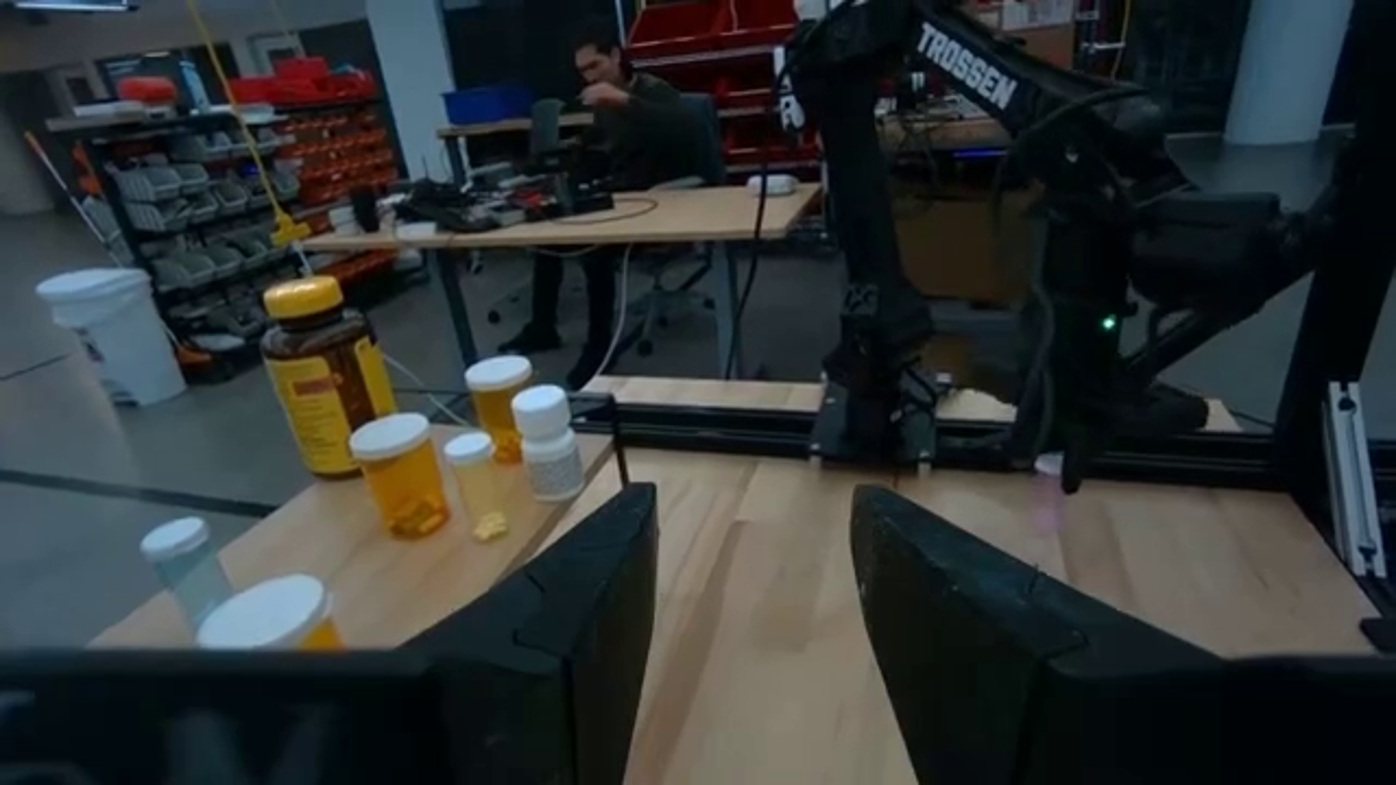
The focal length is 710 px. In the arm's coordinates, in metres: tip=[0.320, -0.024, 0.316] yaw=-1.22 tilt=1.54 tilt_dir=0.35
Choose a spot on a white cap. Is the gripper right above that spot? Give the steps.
White cap: at (273, 613)
Where the gripper would land: below the image
Offset right in the image ~ -0.186 m
Offset up in the image ~ 0.130 m
Image right, in the arm's axes = (cos(yaw), sin(yaw)) = (cos(-1.22), sin(-1.22)) = (0.344, -0.939)
Image up, in the arm's axes = (-sin(yaw), cos(yaw)) = (0.939, 0.344)
Move = offset right * image right + offset up * image up = -0.186 * (0.344, -0.939) + 0.130 * (0.939, 0.344) = (0.058, 0.219) m
New position = tip + move = (0.320, -0.024) + (0.058, 0.219) = (0.378, 0.195) m
Length of the move = sqrt(0.058**2 + 0.219**2) = 0.227 m
Lined up (within 0.02 m)? 0.227 >= 0.02, so no
